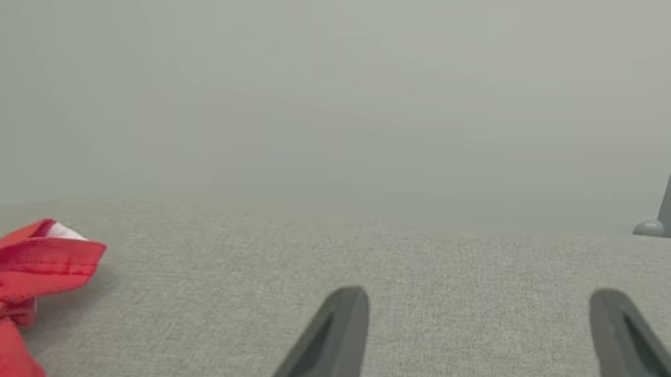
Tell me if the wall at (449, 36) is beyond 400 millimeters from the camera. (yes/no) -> Yes
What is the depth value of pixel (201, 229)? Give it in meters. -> About 0.432 meters
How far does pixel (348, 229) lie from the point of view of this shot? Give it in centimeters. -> About 42.6 centimeters
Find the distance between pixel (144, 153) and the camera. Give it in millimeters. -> About 831 millimeters
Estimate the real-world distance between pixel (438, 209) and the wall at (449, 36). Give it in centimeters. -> About 21.3 centimeters
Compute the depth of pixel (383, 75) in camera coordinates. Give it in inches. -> About 27.6 inches
